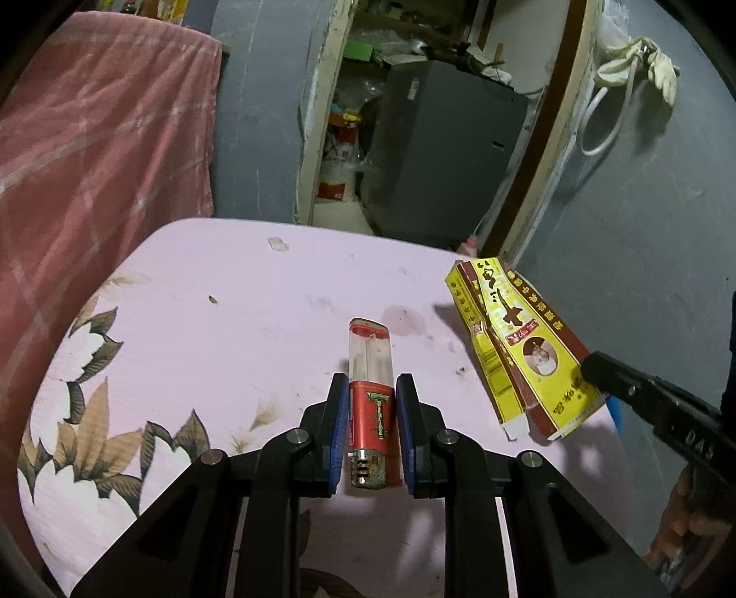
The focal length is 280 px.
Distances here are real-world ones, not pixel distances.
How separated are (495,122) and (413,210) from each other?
543mm

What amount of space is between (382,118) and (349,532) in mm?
1469

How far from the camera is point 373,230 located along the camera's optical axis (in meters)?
1.318

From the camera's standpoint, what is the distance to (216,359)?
14.7 cm

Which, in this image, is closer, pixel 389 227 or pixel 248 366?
pixel 248 366

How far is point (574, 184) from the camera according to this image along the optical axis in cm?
69.2

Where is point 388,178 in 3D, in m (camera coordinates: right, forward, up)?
(0.079, 1.124, 0.567)

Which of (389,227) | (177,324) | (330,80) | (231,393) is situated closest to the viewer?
(231,393)

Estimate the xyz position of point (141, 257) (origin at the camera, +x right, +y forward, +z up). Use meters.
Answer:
(-0.206, 0.190, 0.047)

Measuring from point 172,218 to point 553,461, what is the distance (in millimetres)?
537

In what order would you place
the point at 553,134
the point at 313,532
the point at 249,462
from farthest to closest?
the point at 553,134
the point at 313,532
the point at 249,462

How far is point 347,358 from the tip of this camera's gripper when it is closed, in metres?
0.045

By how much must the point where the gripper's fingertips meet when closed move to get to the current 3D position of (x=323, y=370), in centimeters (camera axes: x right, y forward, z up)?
(-2.7, 3.1, 0.0)

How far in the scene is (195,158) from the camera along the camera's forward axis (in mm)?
378

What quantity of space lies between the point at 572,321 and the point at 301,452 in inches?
37.73

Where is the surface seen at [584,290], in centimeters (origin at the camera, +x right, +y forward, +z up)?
(67.8, 70.1, 6.1)

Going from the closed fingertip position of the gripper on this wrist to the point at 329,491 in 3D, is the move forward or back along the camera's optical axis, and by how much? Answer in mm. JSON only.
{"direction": "back", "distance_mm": 65}

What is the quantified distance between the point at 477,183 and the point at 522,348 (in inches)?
44.85

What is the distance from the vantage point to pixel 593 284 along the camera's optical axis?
2.189 feet

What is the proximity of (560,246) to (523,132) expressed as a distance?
0.553m

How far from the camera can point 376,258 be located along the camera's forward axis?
0.871 feet

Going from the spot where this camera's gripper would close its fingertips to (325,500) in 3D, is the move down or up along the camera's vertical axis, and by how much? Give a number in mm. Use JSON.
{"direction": "down", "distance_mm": 51}

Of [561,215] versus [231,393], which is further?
[561,215]

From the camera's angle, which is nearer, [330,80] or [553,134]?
[330,80]

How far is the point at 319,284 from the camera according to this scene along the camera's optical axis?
219 mm

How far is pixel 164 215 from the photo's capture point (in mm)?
316

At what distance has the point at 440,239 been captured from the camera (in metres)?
1.264
